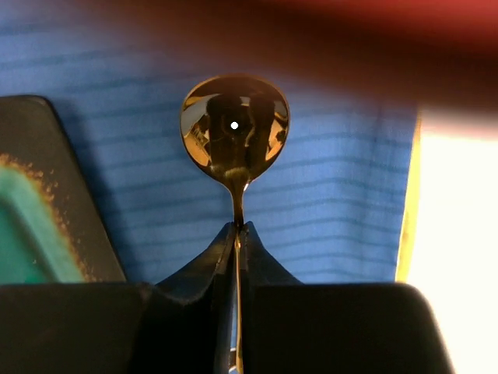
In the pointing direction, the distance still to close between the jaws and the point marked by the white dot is 1.0 cm.
